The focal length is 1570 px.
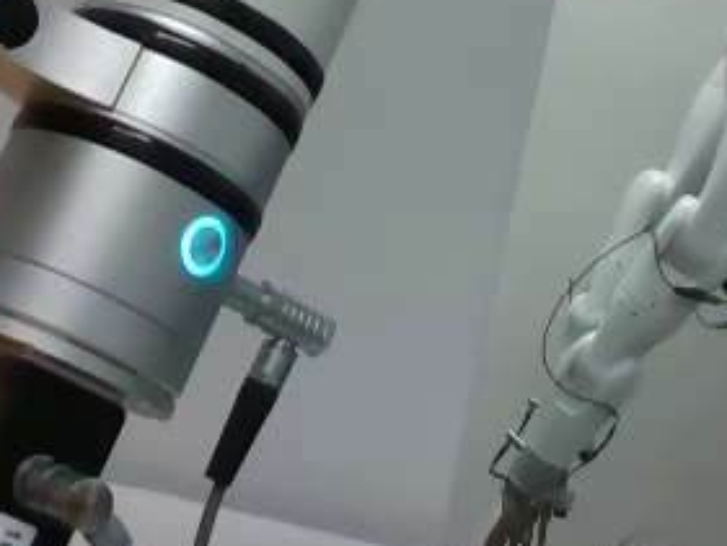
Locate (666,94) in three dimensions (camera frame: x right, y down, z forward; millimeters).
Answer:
(480, -283, 2486)

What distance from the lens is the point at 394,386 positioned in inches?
31.45

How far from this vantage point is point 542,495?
2.08m

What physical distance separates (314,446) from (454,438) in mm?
71

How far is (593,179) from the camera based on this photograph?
2514 mm

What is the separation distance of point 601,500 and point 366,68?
1.92 m

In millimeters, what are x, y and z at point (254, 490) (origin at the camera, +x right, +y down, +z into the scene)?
(-55, 110, 810)

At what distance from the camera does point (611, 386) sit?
1.99 meters

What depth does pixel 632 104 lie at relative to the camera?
249.2cm

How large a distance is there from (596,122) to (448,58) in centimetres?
176.2

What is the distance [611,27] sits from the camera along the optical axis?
8.120ft

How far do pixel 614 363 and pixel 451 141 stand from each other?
4.078 feet

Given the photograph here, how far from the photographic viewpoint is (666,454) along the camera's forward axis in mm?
2581

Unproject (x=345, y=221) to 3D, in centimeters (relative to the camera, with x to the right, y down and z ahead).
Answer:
(-0.9, -2.6, 78.9)

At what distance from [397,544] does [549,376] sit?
136.0cm

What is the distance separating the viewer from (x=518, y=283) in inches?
100.28

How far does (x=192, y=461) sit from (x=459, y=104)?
227mm

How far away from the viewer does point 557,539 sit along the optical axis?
2.62 metres
